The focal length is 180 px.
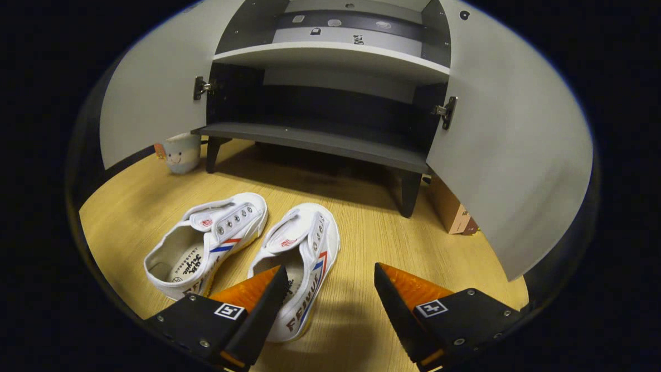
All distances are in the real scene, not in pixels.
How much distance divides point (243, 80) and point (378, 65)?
36.3 centimetres

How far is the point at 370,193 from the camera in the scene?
0.412 m

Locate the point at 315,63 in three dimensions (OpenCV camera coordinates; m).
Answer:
(-0.036, -0.352, 0.351)

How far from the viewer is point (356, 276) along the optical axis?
0.218 meters

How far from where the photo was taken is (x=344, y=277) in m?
0.215

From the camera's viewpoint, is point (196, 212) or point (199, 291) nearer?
point (199, 291)

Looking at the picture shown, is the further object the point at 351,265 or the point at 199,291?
the point at 351,265

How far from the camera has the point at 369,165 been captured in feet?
1.831

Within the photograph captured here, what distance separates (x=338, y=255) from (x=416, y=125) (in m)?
0.409

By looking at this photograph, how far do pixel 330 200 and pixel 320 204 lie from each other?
0.026 meters

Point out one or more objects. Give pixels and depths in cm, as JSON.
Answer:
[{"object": "open cabinet", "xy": [327, 141], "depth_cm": 30.2}, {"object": "floor", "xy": [372, 225], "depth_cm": 31.7}]

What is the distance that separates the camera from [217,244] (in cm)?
15.8

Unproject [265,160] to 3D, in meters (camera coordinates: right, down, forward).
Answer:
(-0.187, -0.084, 0.485)

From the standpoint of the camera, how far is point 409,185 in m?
0.337

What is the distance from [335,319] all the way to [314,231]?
0.431 ft

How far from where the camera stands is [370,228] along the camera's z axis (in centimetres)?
30.9

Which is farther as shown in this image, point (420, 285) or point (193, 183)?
point (193, 183)

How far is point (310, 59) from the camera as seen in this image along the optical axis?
12.15 inches
